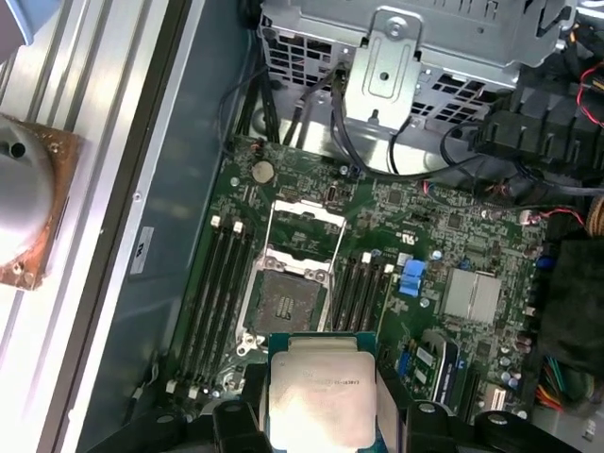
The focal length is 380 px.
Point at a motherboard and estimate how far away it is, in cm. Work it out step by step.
Location: (311, 245)
Edges: (192, 267), (528, 292)
Size in pixels = sqrt((528 - 192)**2 + (292 - 267)**2) = 337 px
Actual size ~ 30.6 cm
Depth = focal length * actual size / size in pixels = 380 * 30.6 / 337 = 34.5 cm
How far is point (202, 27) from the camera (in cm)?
21.1
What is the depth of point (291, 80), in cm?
35.3
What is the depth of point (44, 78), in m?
0.373
